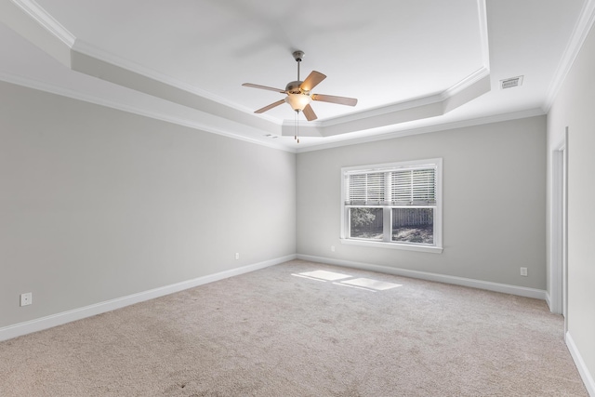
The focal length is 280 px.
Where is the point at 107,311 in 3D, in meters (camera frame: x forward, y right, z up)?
(3.43, -2.32, -1.38)

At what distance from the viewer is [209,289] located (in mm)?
4297

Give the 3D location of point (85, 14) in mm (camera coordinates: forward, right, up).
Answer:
(2305, -1741, 1509)

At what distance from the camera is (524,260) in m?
3.96

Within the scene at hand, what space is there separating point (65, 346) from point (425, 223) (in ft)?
16.6

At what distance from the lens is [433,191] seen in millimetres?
4801

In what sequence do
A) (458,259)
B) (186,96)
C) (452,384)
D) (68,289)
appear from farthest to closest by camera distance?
(458,259) > (186,96) > (68,289) > (452,384)

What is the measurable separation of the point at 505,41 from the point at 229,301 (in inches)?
157

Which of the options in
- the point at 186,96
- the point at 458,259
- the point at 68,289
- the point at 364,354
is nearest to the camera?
the point at 364,354

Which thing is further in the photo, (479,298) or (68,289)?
(479,298)

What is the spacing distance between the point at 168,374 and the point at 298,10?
10.1 feet

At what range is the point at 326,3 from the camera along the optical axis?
219 cm

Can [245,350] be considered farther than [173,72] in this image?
No

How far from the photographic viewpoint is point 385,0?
2.15 meters

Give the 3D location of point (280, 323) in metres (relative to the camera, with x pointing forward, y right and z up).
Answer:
(3.13, -0.19, -1.39)

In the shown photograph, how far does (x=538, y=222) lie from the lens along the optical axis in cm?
388

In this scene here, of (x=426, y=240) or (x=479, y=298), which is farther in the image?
(x=426, y=240)

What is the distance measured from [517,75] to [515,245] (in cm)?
242

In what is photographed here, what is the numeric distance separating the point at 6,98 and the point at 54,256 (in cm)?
166

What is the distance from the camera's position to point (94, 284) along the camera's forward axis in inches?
132

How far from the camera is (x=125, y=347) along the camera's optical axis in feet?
8.55

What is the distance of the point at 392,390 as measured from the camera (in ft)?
6.59

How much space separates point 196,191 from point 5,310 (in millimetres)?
2484
